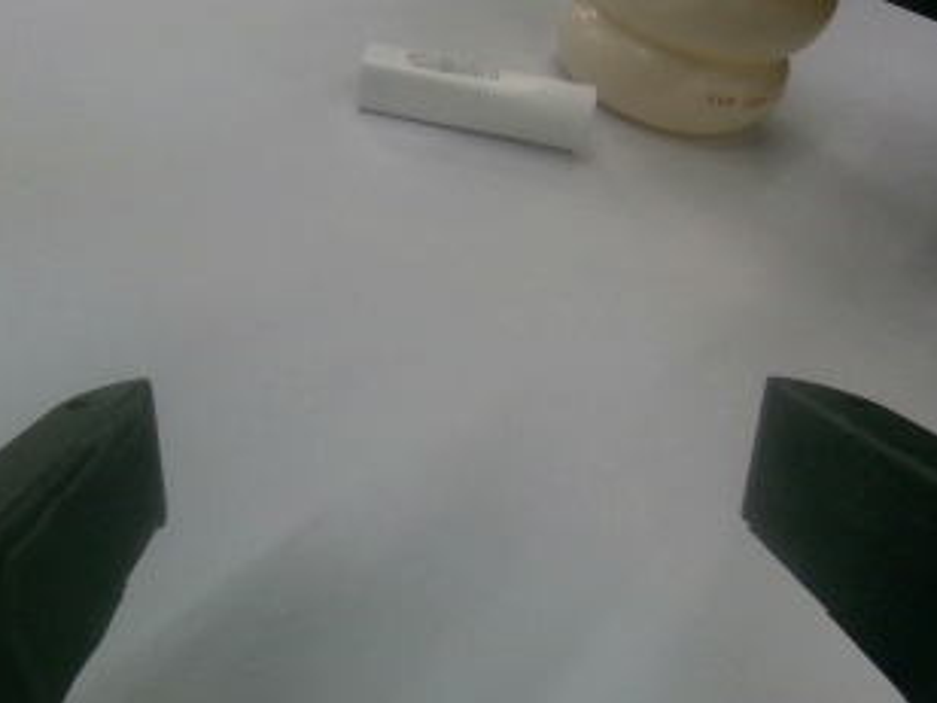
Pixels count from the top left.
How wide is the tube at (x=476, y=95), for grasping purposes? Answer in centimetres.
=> 2.3 centimetres.
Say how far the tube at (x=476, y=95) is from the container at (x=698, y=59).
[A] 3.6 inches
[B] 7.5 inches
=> A
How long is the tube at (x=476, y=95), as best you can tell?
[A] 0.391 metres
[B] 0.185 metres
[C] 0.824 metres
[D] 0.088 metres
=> D
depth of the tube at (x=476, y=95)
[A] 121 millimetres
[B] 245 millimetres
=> B
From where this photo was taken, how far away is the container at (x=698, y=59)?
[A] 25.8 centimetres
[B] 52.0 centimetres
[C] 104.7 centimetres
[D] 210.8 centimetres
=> A
